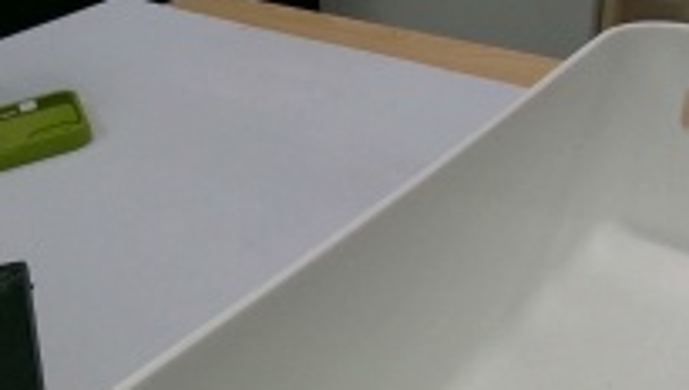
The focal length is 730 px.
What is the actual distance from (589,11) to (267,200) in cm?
130.2

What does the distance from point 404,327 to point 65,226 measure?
23.1cm

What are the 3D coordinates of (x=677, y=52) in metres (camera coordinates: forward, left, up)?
(0.281, -0.125, 0.053)

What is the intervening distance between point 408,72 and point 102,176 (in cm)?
21.7

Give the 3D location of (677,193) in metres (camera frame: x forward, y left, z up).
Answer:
(0.303, -0.136, 0.000)

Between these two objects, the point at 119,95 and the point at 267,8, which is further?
the point at 267,8

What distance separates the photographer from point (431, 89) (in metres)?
0.485

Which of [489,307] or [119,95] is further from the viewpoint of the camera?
[119,95]

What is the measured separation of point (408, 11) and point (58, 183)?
139.5cm

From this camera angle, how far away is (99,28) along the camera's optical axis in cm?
66.7

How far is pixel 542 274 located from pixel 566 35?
1.371 m

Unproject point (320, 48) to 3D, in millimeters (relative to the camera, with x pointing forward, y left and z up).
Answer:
(566, 18, 111)

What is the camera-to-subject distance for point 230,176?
0.409 metres

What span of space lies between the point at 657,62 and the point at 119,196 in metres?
0.277

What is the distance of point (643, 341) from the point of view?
0.270 meters

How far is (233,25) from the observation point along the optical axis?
0.641 metres

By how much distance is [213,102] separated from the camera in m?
0.499

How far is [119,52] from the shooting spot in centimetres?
60.8

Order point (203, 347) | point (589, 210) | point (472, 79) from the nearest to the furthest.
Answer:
point (203, 347) < point (589, 210) < point (472, 79)

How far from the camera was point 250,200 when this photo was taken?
0.386 m

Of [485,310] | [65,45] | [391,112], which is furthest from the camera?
[65,45]

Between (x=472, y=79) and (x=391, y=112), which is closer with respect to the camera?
(x=391, y=112)

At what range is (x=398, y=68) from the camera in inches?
20.34
